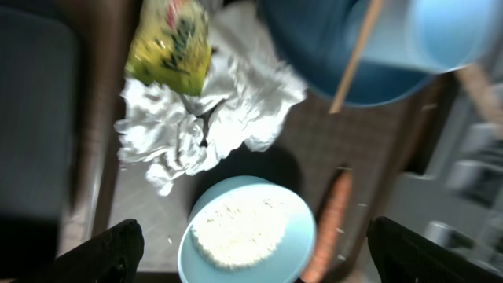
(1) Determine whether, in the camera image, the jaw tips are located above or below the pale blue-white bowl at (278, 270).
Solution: above
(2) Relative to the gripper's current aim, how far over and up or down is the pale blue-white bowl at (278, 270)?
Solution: 0.03 metres to the right / 0.17 metres down
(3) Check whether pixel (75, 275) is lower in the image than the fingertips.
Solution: yes
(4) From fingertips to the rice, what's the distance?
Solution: 0.17 metres
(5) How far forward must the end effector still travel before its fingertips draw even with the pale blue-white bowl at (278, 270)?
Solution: 0.12 metres
